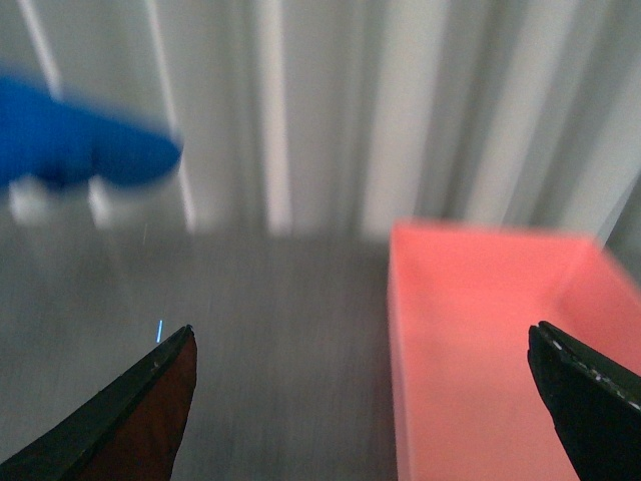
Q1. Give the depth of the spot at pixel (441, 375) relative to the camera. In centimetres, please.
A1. 43.0

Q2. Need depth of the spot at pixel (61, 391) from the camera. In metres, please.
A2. 0.406

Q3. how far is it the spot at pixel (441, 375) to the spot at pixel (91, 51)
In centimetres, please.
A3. 61.1

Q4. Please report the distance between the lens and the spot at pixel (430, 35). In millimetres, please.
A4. 482

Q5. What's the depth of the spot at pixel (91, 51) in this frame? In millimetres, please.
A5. 540

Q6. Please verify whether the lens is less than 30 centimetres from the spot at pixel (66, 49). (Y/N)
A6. N

